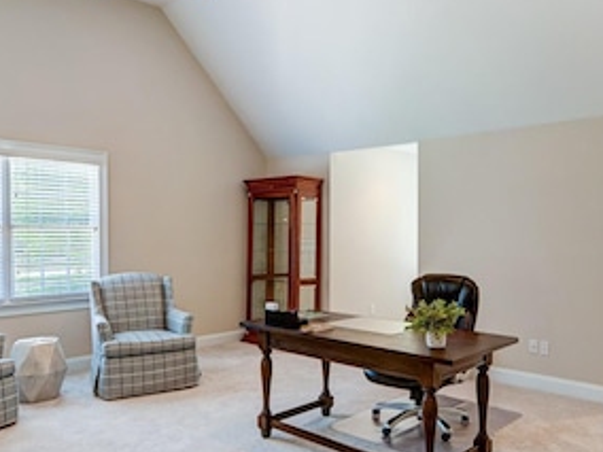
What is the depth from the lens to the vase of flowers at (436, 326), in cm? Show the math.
Edges: (456, 301), (427, 347)
True size across the view ≈ 29.2 cm
Size in the image = sqrt((456 - 427)^2 + (347 - 301)^2) = 54 px
Focal length ≈ 540 px
Depth = focal length * true size / size in the image = 540 * 29.2 / 54 = 292.0 cm
